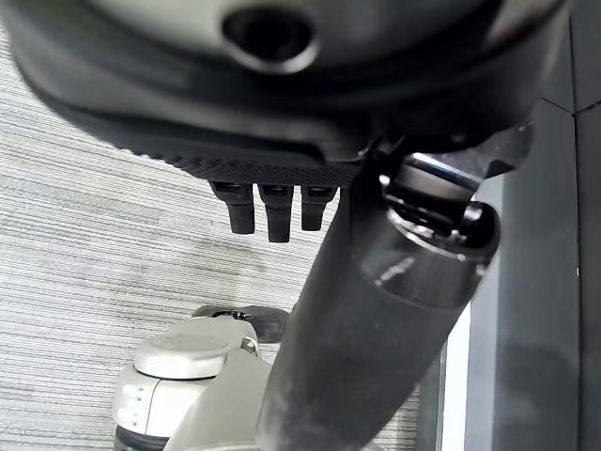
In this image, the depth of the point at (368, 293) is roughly 6.6 cm.
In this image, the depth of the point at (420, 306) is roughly 6.3 cm.
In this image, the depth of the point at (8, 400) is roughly 46.2 cm.
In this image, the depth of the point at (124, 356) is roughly 51.6 cm.
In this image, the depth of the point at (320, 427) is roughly 8.8 cm.
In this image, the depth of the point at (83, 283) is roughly 50.6 cm.
